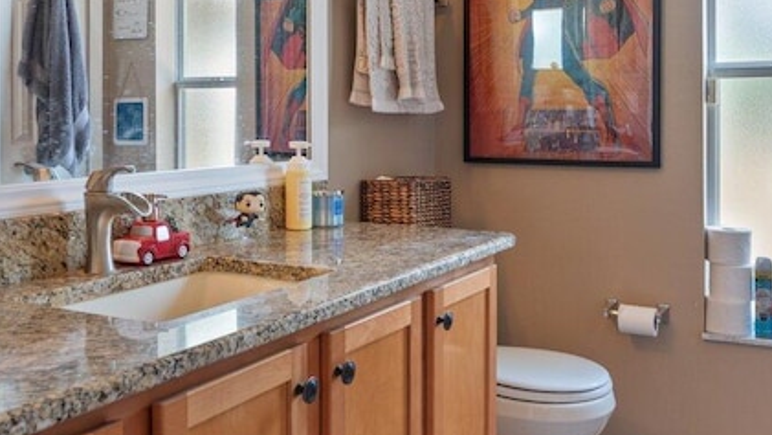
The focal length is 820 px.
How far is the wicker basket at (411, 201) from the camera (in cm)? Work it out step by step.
Edge pixels: (359, 201), (452, 201)
True size: about 29.8 cm
Apparent size = 452 - 359 = 93 px
Distance from the camera = focal length * true size / apparent size = 820 * 29.8 / 93 = 262.8 cm
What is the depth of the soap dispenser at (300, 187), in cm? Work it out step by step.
Edge pixels: (298, 143), (299, 232)
True size: about 23.8 cm
Apparent size = sqrt((299 - 298)^2 + (232 - 143)^2) = 89 px
Distance from the camera = focal length * true size / apparent size = 820 * 23.8 / 89 = 219.3 cm
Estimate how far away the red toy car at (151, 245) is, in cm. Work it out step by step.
Edge pixels: (112, 249), (190, 236)
True size: about 16.9 cm
Apparent size = sqrt((190 - 112)^2 + (249 - 236)^2) = 79 px
Distance from the camera = focal length * true size / apparent size = 820 * 16.9 / 79 = 175.4 cm
